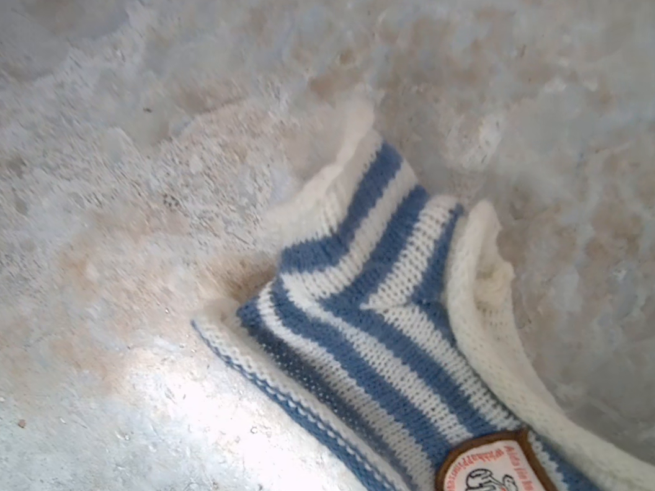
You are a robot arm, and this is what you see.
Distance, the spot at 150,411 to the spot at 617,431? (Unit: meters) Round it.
~0.17 meters
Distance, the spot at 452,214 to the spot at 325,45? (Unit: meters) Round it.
~0.07 meters
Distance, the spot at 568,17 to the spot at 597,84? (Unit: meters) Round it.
~0.02 meters
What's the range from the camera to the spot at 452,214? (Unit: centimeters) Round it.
~12 centimeters
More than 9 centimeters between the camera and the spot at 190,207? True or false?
True
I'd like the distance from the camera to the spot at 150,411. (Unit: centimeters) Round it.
~15 centimeters
